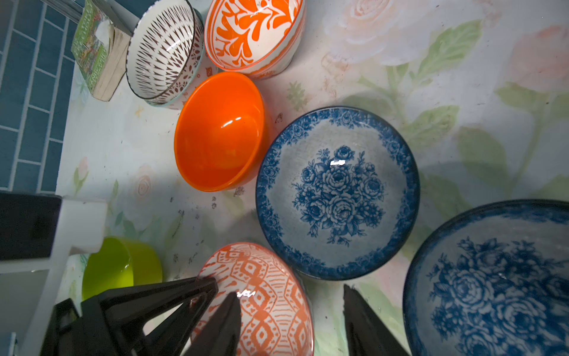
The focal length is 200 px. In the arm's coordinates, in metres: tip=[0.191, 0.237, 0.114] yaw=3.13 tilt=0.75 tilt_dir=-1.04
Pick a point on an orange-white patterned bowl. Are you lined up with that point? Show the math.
Orange-white patterned bowl: at (253, 30)
Where the gripper would land, going straight down: (319, 273)
Gap right in the picture: about -0.085 m
Gap up in the picture: about 0.241 m
Picture right, in the arm's axes = (cos(yaw), sin(yaw)) = (cos(3.13), sin(3.13)) = (-1.000, 0.012)
Picture up, in the arm's axes = (-sin(yaw), cos(yaw)) = (-0.012, -1.000)
Move = gap right * picture right + gap up * picture up = -0.085 * (-1.000, 0.012) + 0.241 * (-0.012, -1.000) = (0.082, -0.242) m
Target = tip + move = (0.191, 0.237) + (0.082, -0.242) = (0.273, -0.005) m
Length of the move = sqrt(0.082^2 + (-0.242)^2) = 0.256 m
Lined up (within 0.02 m)? 0.256 >= 0.02, so no
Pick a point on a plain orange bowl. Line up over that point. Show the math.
Plain orange bowl: at (222, 134)
Where the gripper would land, going straight down: (319, 273)
Gap right in the picture: about -0.123 m
Gap up in the picture: about 0.126 m
Picture right, in the arm's axes = (cos(yaw), sin(yaw)) = (cos(3.13), sin(3.13)) = (-1.000, 0.012)
Picture up, in the arm's axes = (-sin(yaw), cos(yaw)) = (-0.012, -1.000)
Move = gap right * picture right + gap up * picture up = -0.123 * (-1.000, 0.012) + 0.126 * (-0.012, -1.000) = (0.121, -0.127) m
Target = tip + move = (0.191, 0.237) + (0.121, -0.127) = (0.312, 0.110) m
Length of the move = sqrt(0.121^2 + (-0.127)^2) = 0.175 m
Lined up to begin with (within 0.02 m)? 0.175 >= 0.02, so no
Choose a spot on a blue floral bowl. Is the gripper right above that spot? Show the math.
Blue floral bowl: at (338, 189)
Where the gripper would land, going straight down: (319, 273)
Gap right in the picture: about 0.006 m
Gap up in the picture: about 0.060 m
Picture right, in the arm's axes = (cos(yaw), sin(yaw)) = (cos(3.13), sin(3.13)) = (-1.000, 0.012)
Picture up, in the arm's axes = (-sin(yaw), cos(yaw)) = (-0.012, -1.000)
Move = gap right * picture right + gap up * picture up = 0.006 * (-1.000, 0.012) + 0.060 * (-0.012, -1.000) = (-0.007, -0.060) m
Target = tip + move = (0.191, 0.237) + (-0.007, -0.060) = (0.184, 0.177) m
Length of the move = sqrt((-0.007)^2 + (-0.060)^2) = 0.060 m
Lined up (within 0.02 m)? 0.060 >= 0.02, so no
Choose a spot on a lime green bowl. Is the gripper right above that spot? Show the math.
Lime green bowl: at (119, 262)
Where the gripper would land, going straight down: (319, 273)
Gap right in the picture: about -0.301 m
Gap up in the picture: about -0.024 m (measured parallel to the ground, though from here the point appears above the landing spot)
Picture right, in the arm's axes = (cos(yaw), sin(yaw)) = (cos(3.13), sin(3.13)) = (-1.000, 0.012)
Picture up, in the arm's axes = (-sin(yaw), cos(yaw)) = (-0.012, -1.000)
Move = gap right * picture right + gap up * picture up = -0.301 * (-1.000, 0.012) + (-0.024) * (-0.012, -1.000) = (0.301, 0.020) m
Target = tip + move = (0.191, 0.237) + (0.301, 0.020) = (0.492, 0.257) m
Length of the move = sqrt(0.301^2 + 0.020^2) = 0.302 m
Lined up (within 0.02 m)? 0.302 >= 0.02, so no
